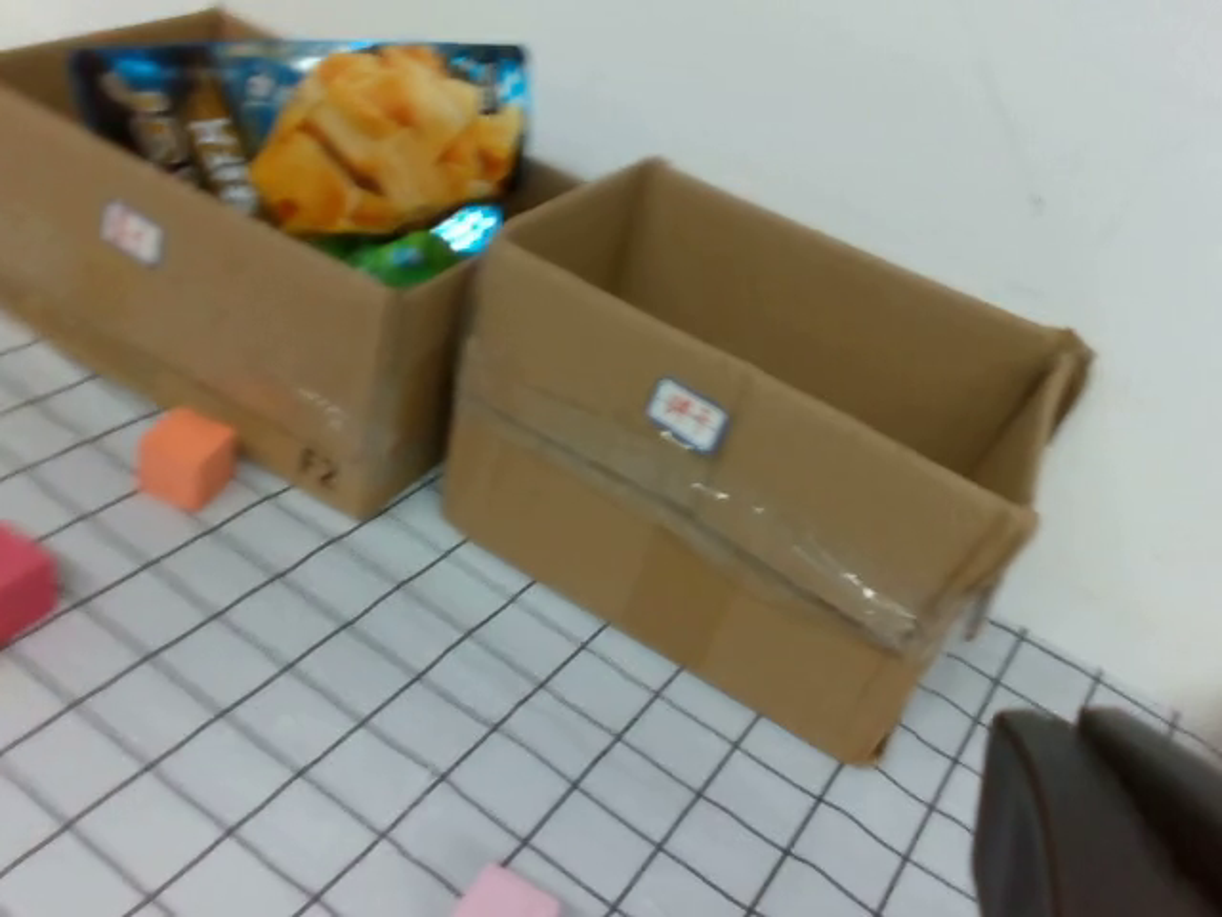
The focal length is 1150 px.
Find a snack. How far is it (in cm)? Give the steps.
Position in the image: (367, 138)
Endpoints: (106, 133), (522, 142)
Span in pixels = sqrt((522 - 106)^2 + (142 - 133)^2) = 416 px
True span: about 21.8 cm
Distance = focal length * true span / span in pixels = 1150 * 21.8 / 416 = 60.3 cm
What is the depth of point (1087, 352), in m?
0.61
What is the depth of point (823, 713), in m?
0.59
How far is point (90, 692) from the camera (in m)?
0.52
